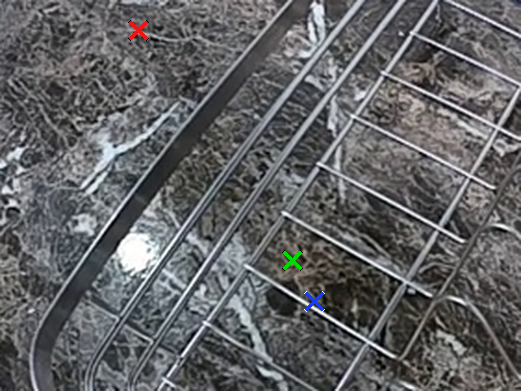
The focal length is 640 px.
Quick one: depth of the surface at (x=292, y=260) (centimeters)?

About 30.1 cm

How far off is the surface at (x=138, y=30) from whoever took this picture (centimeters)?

About 37.1 cm

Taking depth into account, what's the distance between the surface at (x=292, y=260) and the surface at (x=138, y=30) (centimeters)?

About 17.3 cm

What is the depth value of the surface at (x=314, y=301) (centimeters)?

About 29.2 cm

